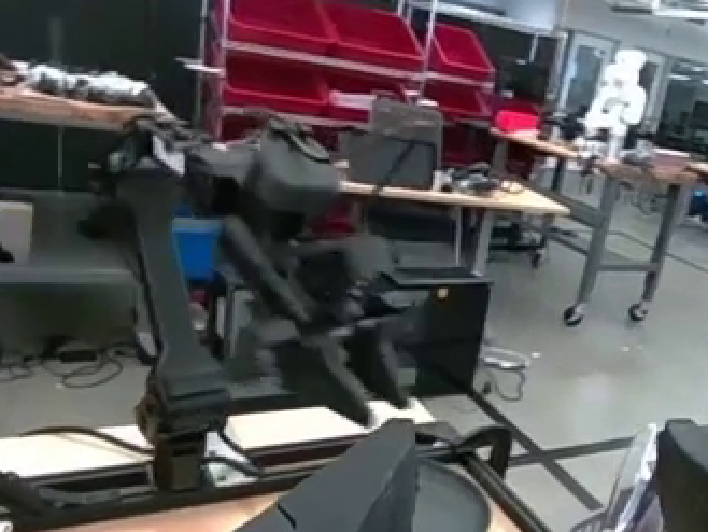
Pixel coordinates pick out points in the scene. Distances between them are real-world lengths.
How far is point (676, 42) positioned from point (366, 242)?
591.3 cm

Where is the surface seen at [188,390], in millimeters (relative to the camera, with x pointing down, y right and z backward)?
(133, -170, -760)

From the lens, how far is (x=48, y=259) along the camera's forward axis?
2.860m

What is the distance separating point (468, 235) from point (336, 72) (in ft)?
3.863

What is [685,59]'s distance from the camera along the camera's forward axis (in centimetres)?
550.1

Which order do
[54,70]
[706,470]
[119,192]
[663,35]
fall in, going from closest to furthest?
[706,470], [119,192], [54,70], [663,35]

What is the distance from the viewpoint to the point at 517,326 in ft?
12.435

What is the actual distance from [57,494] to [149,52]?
4165mm

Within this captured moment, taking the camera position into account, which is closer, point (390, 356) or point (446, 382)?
point (390, 356)

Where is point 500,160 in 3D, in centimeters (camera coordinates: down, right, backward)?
(-70.7, 99.5, -461.5)

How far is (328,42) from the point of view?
12.700ft

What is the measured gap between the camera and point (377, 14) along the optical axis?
4.092 meters

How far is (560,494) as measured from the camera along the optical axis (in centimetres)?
227.9

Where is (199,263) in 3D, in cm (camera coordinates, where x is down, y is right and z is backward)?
(-0.2, -58.9, -286.5)

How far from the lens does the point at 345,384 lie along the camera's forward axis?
539 mm

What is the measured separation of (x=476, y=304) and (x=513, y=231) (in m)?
2.375

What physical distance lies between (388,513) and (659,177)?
4142 mm

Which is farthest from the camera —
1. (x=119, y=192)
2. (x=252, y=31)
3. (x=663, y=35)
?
(x=663, y=35)

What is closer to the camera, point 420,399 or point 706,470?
point 706,470

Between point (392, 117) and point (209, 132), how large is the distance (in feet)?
3.253

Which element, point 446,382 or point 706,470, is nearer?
point 706,470

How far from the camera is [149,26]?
450.4 cm

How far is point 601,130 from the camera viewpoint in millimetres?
3742
